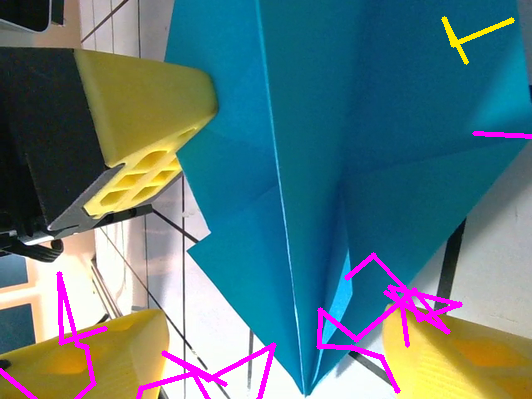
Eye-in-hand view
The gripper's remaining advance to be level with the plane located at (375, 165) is 0.8 inches.
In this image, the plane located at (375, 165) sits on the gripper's right.
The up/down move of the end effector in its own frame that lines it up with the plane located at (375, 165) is 1.6 inches up.
